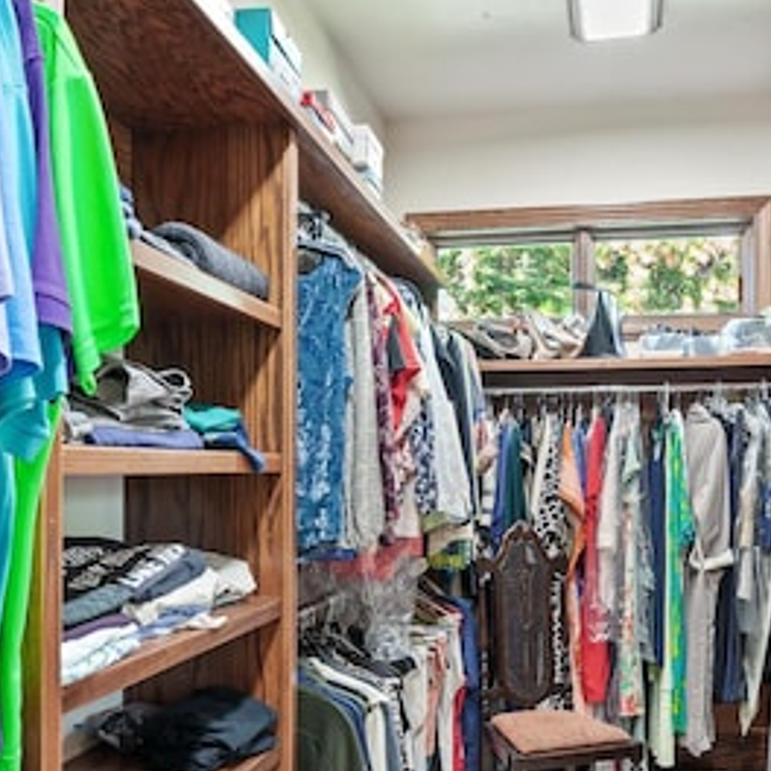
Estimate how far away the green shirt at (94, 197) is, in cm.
86.3
